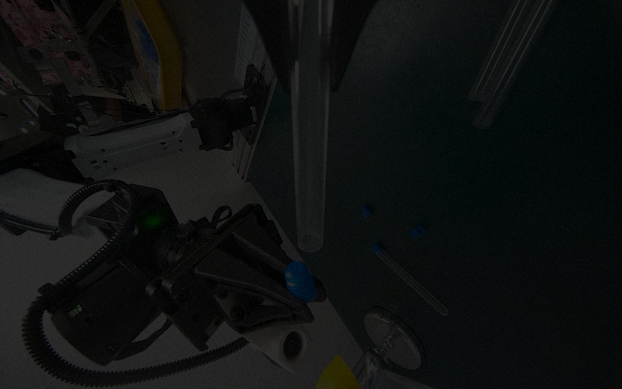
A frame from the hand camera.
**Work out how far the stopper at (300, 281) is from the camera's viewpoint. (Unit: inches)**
5.0 inches.

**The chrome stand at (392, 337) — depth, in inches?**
19.8 inches.

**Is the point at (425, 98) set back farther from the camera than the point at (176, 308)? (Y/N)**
Y.

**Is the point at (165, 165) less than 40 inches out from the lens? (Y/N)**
Y.

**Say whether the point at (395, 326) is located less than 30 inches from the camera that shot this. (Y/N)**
Y.

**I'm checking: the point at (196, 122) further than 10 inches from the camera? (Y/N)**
Y.

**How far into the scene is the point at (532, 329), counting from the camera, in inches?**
11.5 inches.

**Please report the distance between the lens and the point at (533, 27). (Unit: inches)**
7.1 inches.

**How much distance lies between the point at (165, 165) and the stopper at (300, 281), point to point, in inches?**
31.0 inches.

